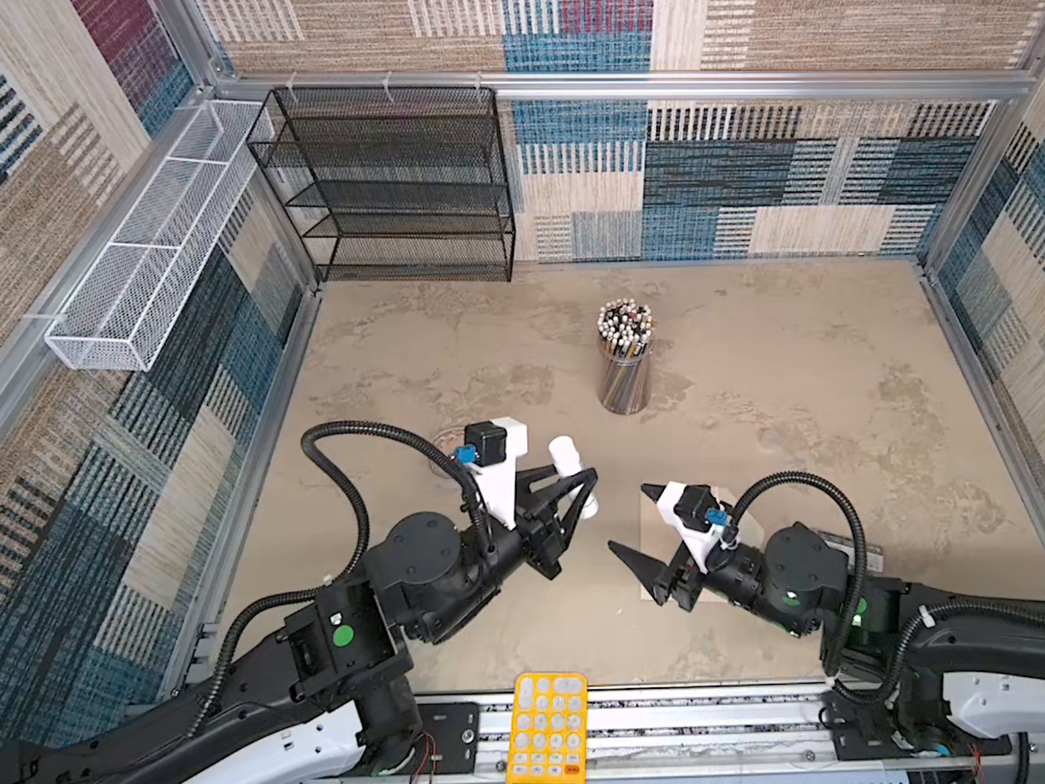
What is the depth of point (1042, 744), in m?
0.740
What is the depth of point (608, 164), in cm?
109.8
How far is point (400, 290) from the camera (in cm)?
120.1
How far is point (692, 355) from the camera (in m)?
1.111
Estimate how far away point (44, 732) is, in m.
0.660
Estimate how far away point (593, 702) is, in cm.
78.3
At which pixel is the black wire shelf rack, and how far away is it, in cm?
(371, 184), 111.1 cm
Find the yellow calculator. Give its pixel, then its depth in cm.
(549, 711), 75.6 cm
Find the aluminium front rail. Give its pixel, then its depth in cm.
(655, 743), 75.1 cm
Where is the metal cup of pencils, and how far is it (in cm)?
(624, 326), 89.0 cm
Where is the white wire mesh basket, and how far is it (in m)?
(116, 317), 0.713 m
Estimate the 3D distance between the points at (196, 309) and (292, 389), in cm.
20.2
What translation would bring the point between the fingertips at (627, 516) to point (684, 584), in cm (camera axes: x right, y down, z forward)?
5.0, 3.9, -8.7
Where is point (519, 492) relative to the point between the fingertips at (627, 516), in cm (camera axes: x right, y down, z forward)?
-10.5, -5.3, -10.6
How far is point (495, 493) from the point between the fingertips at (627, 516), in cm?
19.8
